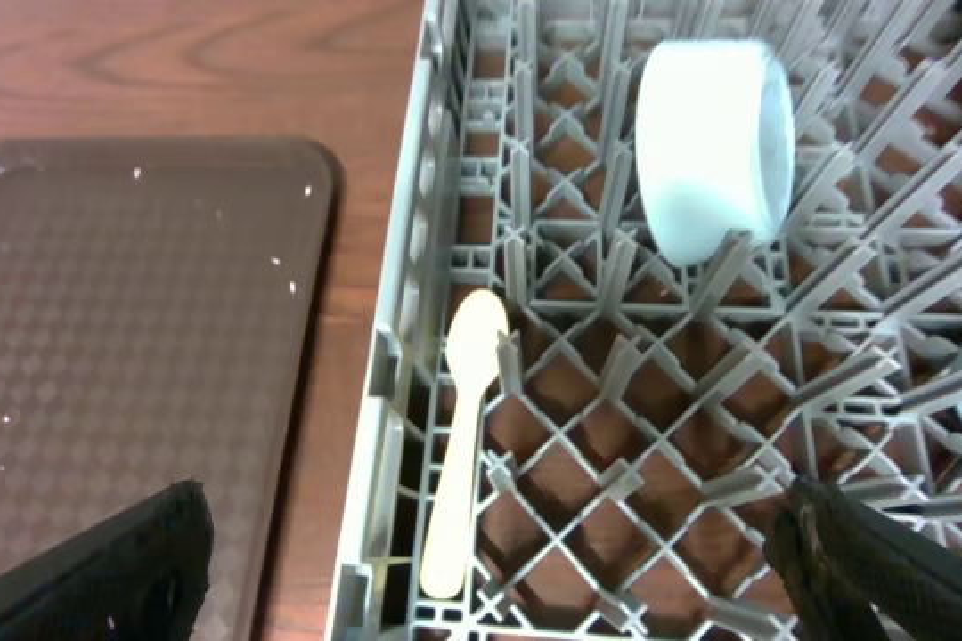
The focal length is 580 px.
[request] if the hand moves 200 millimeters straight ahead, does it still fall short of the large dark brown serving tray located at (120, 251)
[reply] yes
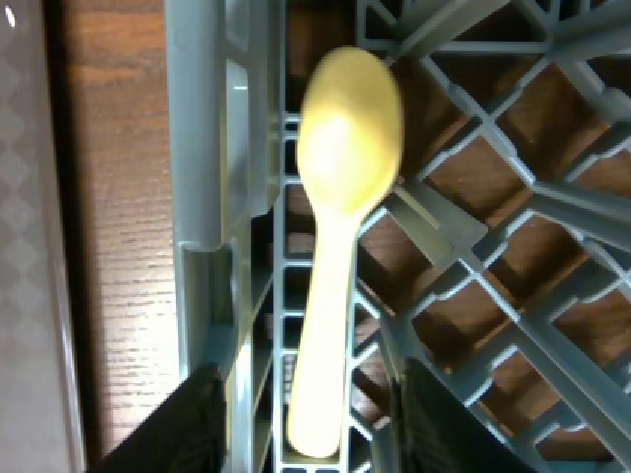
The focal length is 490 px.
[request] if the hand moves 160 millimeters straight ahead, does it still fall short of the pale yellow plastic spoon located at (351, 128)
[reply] no
